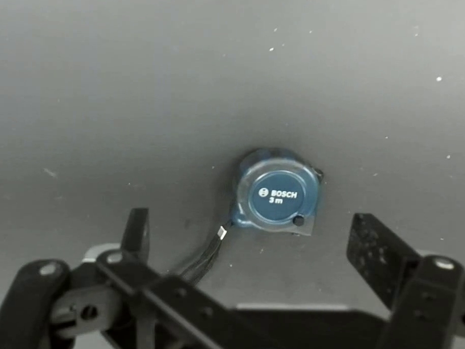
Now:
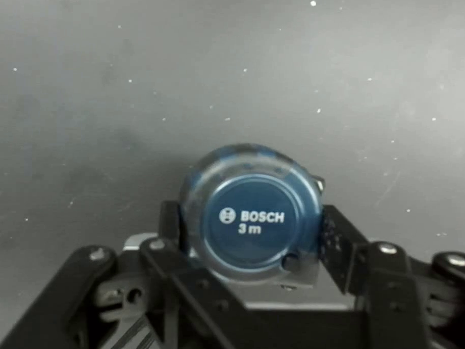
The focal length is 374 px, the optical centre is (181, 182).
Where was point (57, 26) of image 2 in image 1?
[241, 132]
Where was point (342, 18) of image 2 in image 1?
out of view
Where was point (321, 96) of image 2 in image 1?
[450, 145]
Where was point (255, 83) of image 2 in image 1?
[396, 145]
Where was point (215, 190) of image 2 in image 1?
moved
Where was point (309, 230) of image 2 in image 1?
moved
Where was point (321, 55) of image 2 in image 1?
[449, 115]
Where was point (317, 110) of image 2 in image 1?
[448, 156]
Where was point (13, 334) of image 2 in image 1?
on the gripper
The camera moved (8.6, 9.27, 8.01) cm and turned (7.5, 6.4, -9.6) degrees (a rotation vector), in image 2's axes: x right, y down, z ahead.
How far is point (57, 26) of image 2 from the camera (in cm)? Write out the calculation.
In image 1: (241, 132)
Lens distortion: small
Corrected for the turn = (241, 132) rotated by (-7.5, -6.4, 9.6) degrees = (202, 188)
Disparity in y = 188 - 26 = 162 px
Pixels from centre = 188 - 182 = 6 px
Depth = (focal length × move down - pixels from centre × move ahead) / disparity = (374 × 9.27 - 6 × 8.01) / 162 = (3466.98 - 48.06) / 162 = 3418.92 / 162 = 21.1 cm
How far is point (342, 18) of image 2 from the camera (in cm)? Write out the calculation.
In image 1: out of view, so can't triangulate
Depth by eye ≈ 21.4 cm
